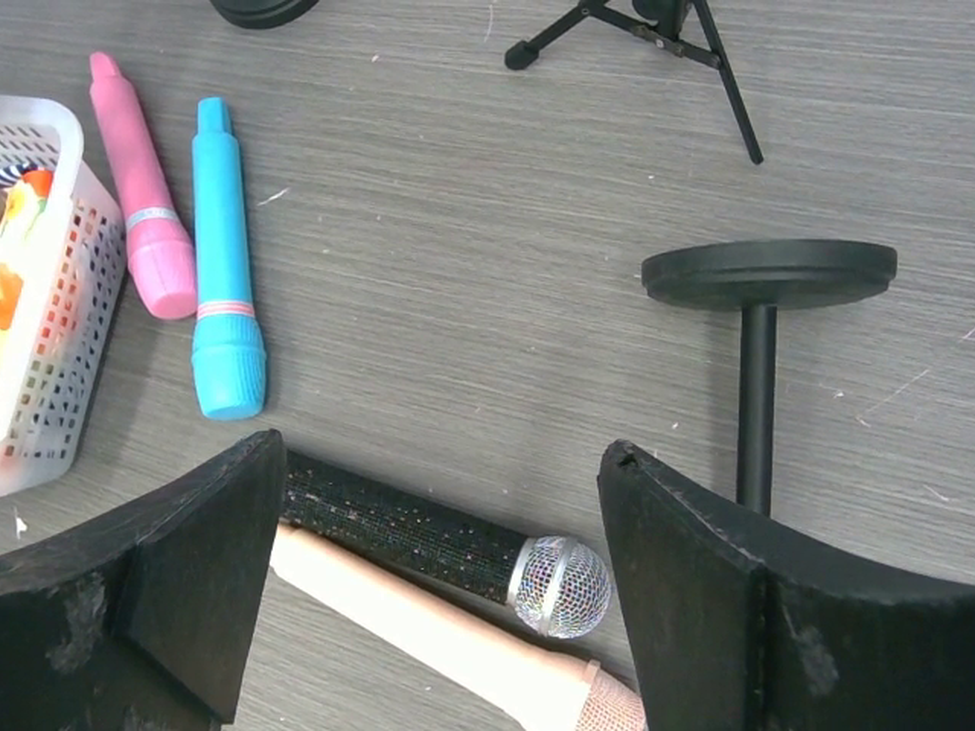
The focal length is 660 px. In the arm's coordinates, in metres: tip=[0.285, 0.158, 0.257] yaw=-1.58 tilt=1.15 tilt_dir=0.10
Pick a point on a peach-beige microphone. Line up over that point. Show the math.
Peach-beige microphone: pixel (552, 689)
Where the gripper would land: (547, 510)
Error right in the image ≈ 0.003 m
Error up in the image ≈ -0.087 m
Image right, in the arm's axes = (cos(yaw), sin(yaw)) = (cos(-1.58), sin(-1.58)) = (-0.009, -1.000)
Image up, in the arm's axes = (-sin(yaw), cos(yaw)) = (1.000, -0.009)
Move = error right × image right + error up × image up = 0.003 × (-0.009, -1.000) + (-0.087) × (1.000, -0.009) = (-0.087, -0.002) m
New position = tip + move = (0.285, 0.158) + (-0.087, -0.002) = (0.198, 0.156) m
Length of the move = √((-0.087)² + (-0.002)²) = 0.087 m
Lined up to begin with (within 0.02 m)? 0.087 ≥ 0.02, so no
